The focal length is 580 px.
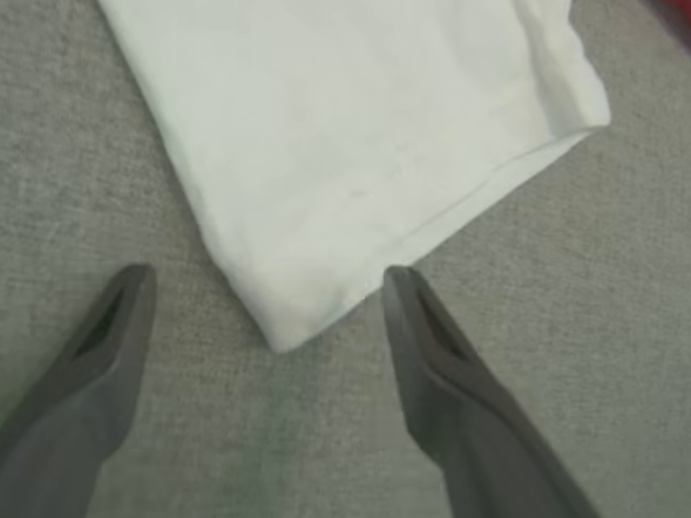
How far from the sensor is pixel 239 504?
0.11m

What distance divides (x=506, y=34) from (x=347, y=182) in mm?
65

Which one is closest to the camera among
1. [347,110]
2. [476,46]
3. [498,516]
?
[498,516]

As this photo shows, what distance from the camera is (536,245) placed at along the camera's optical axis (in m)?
0.16

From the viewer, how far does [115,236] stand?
0.304 ft

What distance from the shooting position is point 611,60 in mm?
191

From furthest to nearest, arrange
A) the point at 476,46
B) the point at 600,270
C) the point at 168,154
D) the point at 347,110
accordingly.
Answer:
the point at 600,270, the point at 476,46, the point at 347,110, the point at 168,154

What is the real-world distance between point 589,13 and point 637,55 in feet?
0.09

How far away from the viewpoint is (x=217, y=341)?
0.345 ft

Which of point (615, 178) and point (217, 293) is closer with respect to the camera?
point (217, 293)

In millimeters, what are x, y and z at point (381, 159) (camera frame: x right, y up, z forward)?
(8, 21, 126)

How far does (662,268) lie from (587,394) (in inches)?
2.18

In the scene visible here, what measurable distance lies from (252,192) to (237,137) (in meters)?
0.01

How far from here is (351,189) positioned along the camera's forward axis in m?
0.12

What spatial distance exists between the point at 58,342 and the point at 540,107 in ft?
0.43

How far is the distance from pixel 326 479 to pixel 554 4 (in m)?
0.13

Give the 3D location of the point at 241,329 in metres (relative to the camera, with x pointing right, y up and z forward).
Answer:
(-0.020, -0.014, 0.108)

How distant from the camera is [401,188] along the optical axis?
0.13 m

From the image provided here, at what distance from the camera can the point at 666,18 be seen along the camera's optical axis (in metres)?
0.22

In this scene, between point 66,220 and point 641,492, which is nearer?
point 66,220

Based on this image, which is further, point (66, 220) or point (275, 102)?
point (275, 102)

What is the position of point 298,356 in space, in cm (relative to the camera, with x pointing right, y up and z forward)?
(-0.9, -2.0, 11.6)

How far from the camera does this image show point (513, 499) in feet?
0.23
